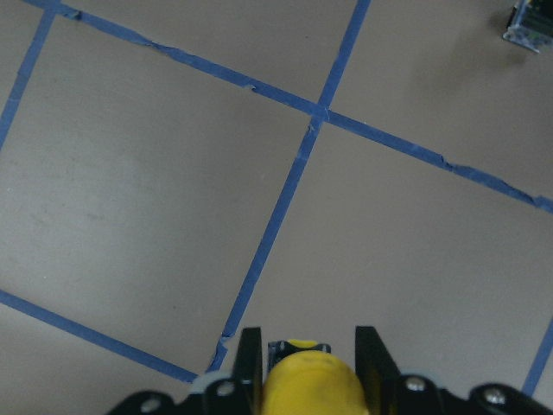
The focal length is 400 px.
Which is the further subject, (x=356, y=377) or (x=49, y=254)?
(x=49, y=254)

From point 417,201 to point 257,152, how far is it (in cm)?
13.6

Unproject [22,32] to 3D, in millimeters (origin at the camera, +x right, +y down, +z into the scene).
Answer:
(-211, -146, 330)

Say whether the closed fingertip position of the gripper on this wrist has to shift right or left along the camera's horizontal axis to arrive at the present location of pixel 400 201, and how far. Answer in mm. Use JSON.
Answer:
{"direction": "right", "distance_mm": 87}

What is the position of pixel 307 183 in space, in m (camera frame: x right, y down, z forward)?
(0.024, -0.020, 0.326)

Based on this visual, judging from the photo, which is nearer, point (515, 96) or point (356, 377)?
point (356, 377)

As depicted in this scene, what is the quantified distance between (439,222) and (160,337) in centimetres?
24.7

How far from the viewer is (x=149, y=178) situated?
12.96 inches

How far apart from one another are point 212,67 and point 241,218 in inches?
4.90

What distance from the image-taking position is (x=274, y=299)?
328 mm

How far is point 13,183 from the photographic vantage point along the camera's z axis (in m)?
0.33

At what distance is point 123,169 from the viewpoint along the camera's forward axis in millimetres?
330

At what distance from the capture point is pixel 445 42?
0.32 meters

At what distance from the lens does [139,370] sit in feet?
1.09

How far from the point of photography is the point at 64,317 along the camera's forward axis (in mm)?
334

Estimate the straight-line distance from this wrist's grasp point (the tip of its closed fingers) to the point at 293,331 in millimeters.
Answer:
173

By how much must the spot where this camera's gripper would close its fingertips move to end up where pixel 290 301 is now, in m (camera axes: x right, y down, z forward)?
(-0.001, 0.018, 0.168)

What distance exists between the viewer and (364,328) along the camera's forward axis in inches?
6.07

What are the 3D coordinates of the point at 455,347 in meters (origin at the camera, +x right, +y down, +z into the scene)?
(0.145, 0.113, 0.326)

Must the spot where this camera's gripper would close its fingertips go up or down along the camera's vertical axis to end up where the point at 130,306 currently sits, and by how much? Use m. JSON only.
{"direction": "down", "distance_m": 0.023}

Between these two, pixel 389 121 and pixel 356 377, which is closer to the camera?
pixel 356 377

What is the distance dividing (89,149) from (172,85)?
0.09 meters

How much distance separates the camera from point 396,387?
11.2cm

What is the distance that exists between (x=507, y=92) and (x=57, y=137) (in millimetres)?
367

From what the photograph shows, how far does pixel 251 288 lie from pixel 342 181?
11.4 centimetres
